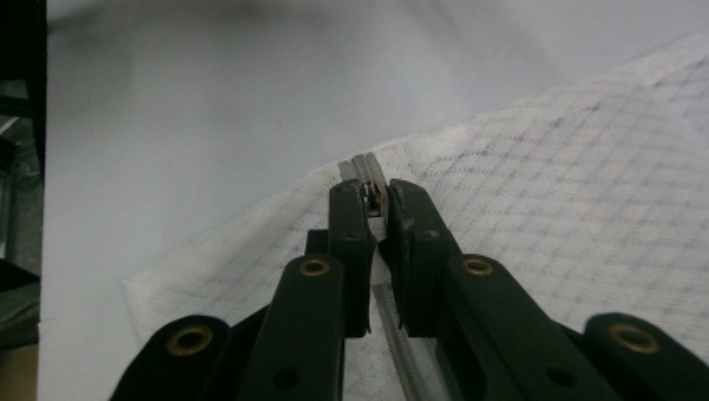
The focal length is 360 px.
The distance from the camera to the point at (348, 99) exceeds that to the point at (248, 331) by 88 mm.
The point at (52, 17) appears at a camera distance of 207 mm.
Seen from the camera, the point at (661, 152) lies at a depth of 117 mm.
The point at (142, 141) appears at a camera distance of 159 mm.
